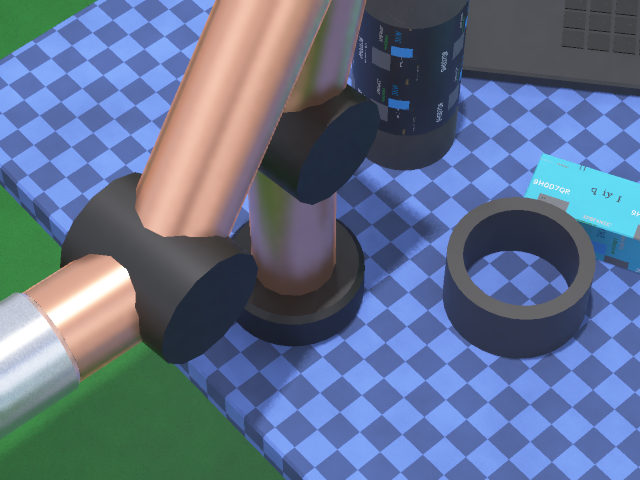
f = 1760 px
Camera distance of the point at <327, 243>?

1.12 meters.

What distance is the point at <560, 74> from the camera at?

1.29 meters.

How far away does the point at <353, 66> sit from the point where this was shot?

1.20 meters.

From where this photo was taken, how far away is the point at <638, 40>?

1.30 meters.

